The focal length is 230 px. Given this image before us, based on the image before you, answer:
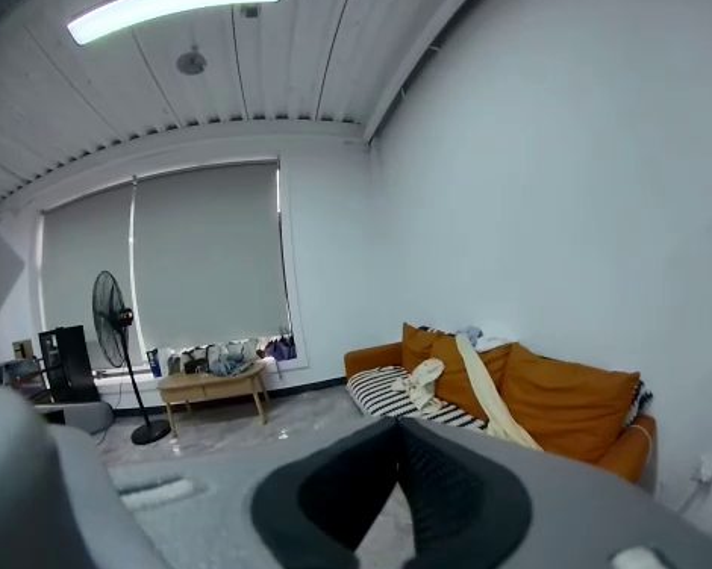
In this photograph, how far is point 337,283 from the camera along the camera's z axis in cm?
242.4

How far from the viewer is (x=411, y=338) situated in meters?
1.61

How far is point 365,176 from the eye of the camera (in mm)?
2564

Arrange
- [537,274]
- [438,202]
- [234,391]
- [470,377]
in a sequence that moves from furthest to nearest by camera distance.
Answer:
[234,391] > [438,202] > [470,377] > [537,274]

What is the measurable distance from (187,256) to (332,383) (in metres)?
2.09

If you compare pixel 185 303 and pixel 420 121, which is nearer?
pixel 420 121

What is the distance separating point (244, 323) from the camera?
236.3 cm

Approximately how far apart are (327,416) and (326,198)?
215.6 centimetres

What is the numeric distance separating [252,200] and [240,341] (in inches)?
59.59

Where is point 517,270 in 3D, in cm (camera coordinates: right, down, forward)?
(75.5, -8.3, 91.8)

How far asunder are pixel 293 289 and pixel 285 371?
844mm

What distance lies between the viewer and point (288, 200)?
94.21 inches

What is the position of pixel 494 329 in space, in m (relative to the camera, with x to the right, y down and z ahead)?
(0.741, 0.234, 1.070)

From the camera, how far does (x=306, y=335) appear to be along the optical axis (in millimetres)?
2342

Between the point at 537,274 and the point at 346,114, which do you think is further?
the point at 346,114

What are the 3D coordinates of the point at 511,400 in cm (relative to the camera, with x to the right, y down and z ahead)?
(62.0, 47.0, 72.2)

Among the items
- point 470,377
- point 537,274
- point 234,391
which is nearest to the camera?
point 537,274

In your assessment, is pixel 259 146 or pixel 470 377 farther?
pixel 259 146

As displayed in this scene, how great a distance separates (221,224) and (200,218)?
268mm

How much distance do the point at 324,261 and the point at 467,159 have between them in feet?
5.40

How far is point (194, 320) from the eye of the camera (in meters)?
2.26

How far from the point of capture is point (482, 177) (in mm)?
1085

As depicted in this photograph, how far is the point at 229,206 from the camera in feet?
7.87
